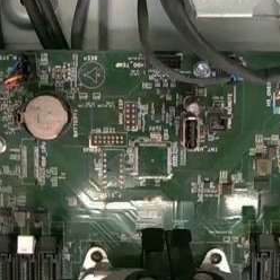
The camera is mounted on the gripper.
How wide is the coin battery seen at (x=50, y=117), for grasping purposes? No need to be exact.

2 centimeters

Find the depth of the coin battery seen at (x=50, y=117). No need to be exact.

20 centimeters

